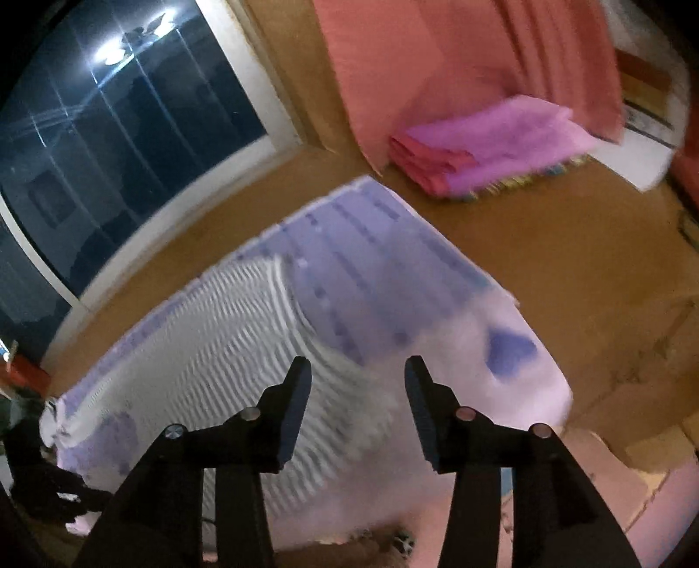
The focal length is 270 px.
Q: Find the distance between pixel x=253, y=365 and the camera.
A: About 9.1 inches.
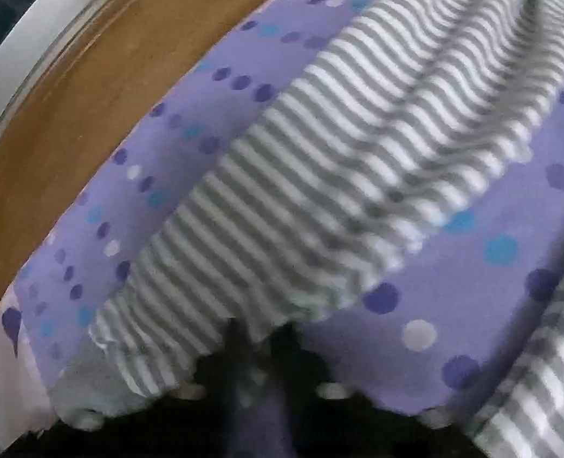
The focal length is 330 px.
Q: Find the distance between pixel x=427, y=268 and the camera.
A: About 4.3 inches.
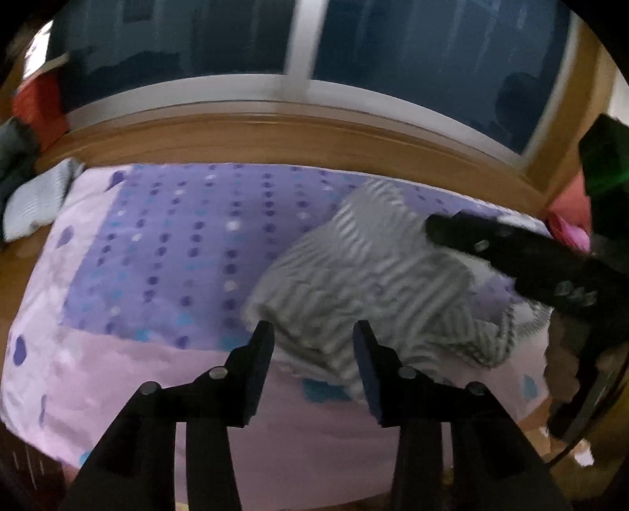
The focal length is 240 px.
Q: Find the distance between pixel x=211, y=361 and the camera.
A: About 6.7 inches.
